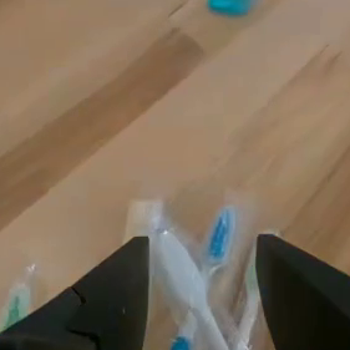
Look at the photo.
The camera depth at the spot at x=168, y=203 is 8.0 inches.
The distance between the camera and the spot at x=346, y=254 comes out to 8.4 inches.
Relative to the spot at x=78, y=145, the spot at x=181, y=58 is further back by 1.4 inches.
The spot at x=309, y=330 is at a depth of 3.0 inches.
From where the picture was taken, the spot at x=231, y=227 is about 8.1 inches away.
